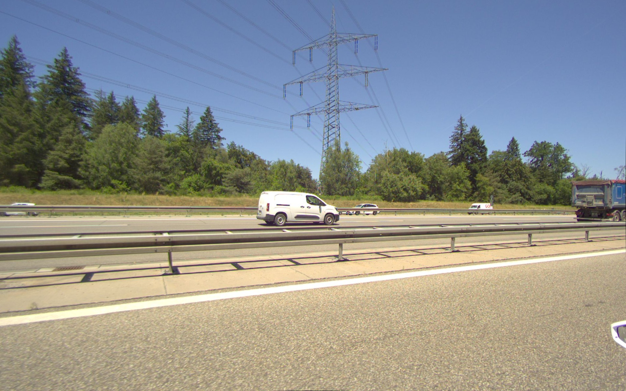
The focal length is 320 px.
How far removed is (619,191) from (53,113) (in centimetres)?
8585

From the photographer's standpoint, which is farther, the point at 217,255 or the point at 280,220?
the point at 280,220

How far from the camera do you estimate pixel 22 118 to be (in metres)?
57.2

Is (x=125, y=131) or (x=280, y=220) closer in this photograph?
(x=280, y=220)

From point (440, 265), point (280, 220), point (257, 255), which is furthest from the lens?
point (280, 220)

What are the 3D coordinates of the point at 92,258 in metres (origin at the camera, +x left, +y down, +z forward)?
(4.96, 1.29, 7.13)

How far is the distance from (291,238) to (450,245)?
5437 millimetres

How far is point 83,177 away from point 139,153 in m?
10.8

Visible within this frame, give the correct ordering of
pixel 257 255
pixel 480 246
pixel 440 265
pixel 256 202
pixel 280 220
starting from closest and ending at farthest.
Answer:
pixel 440 265, pixel 257 255, pixel 480 246, pixel 256 202, pixel 280 220

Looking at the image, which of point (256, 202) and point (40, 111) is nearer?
point (256, 202)

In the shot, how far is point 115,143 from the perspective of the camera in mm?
64728

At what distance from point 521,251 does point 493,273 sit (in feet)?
12.1

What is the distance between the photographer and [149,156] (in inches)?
2587

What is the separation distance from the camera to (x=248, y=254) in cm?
782

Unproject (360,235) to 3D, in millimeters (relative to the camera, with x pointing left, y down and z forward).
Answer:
(-1100, 880, 7834)

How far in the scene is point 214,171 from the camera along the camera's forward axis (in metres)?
74.9

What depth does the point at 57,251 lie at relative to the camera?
5.11 m

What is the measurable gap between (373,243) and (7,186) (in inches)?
2476

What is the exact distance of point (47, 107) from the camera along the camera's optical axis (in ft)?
203

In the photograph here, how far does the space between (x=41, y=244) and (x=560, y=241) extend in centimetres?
1513

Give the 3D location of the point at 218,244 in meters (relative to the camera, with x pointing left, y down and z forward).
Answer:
(1.90, 0.88, 6.30)

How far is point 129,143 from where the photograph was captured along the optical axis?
225 feet

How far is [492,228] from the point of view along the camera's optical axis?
33.5ft
